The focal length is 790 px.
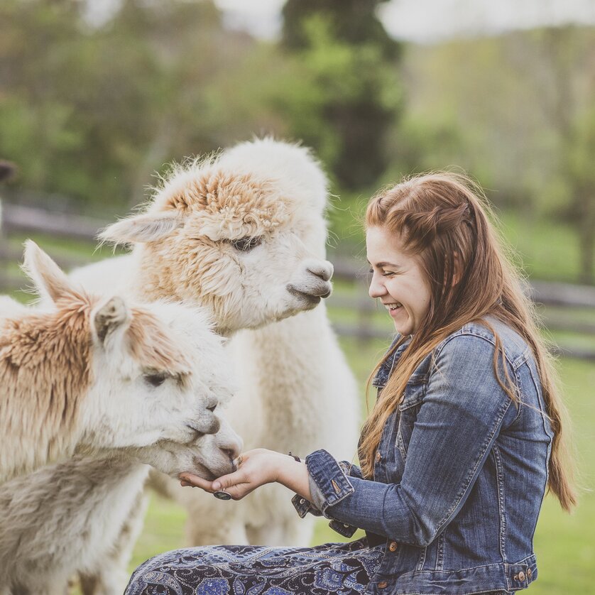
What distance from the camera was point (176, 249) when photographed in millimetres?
2840

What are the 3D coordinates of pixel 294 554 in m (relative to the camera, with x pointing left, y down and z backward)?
(0.01, 0.72, -2.21)

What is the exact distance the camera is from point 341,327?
12258mm

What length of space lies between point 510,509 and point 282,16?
1032 inches

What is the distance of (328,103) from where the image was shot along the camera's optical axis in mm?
24328

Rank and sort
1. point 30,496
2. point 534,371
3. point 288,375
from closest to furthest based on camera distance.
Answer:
point 534,371 → point 30,496 → point 288,375

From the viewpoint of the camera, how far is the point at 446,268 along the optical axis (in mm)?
2117

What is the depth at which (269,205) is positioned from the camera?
289cm

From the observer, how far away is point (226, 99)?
2320cm

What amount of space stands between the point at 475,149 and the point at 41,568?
994 inches

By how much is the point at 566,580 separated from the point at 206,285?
3.34 meters

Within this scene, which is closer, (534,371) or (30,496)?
(534,371)

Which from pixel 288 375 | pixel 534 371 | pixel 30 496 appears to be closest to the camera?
pixel 534 371

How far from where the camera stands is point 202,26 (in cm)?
2483

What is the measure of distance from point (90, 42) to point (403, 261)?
21219mm

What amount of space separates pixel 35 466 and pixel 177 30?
2422cm

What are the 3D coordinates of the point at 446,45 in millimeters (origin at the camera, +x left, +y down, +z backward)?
(-5174, -8780, -27328)

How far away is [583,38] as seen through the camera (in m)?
25.1

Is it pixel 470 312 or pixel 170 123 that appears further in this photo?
pixel 170 123

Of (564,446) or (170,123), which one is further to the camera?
(170,123)

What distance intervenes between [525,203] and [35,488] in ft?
82.6

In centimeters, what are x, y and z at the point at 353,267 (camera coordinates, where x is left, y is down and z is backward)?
(-92, -50, -1298)

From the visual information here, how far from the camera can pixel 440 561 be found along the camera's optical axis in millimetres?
1985
